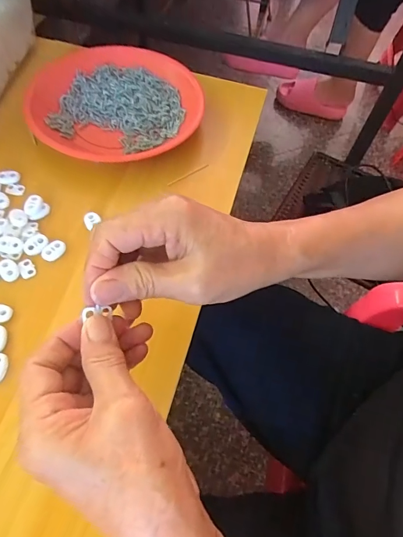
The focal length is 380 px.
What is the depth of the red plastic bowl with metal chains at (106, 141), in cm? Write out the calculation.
Endpoints: (23, 106), (203, 106)
Physical span ≈ 21.2 cm
Span in the image = 203 - 23 = 180 px
Distance = focal length × physical span / span in the image = 380 × 21.2 / 180 = 44.8 cm
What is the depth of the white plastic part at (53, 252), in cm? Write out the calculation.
Endpoints: (44, 260), (63, 241)
Physical span ≈ 2.4 cm
Span in the image = √((63 - 44)² + (260 - 241)²) = 27 px
Distance = focal length × physical span / span in the image = 380 × 2.4 / 27 = 33.8 cm
